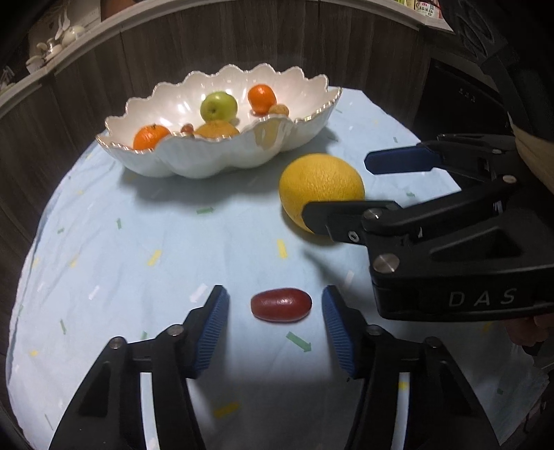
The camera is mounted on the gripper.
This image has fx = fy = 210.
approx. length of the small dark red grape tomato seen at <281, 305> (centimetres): 3.4
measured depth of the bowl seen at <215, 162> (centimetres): 15.0
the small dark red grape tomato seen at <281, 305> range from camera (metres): 0.109
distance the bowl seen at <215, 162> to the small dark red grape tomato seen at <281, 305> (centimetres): 11.2
